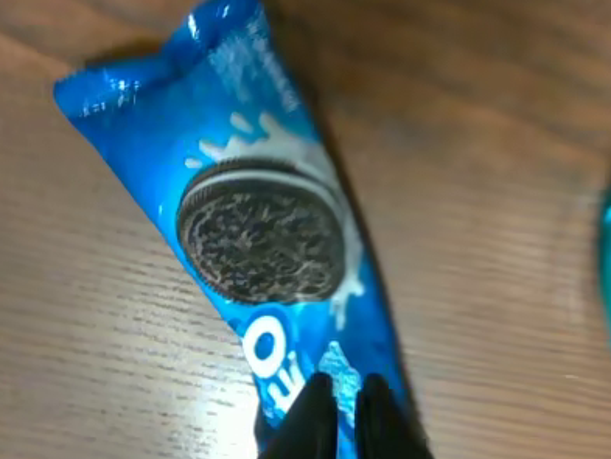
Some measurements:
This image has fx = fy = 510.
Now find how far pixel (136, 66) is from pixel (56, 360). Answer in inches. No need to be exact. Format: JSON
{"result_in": 4}

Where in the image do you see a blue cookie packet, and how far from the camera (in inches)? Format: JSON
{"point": [261, 237], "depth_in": 6}

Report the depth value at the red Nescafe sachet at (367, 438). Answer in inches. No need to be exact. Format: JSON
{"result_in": null}

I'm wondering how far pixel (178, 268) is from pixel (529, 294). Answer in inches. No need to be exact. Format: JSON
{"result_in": 5}

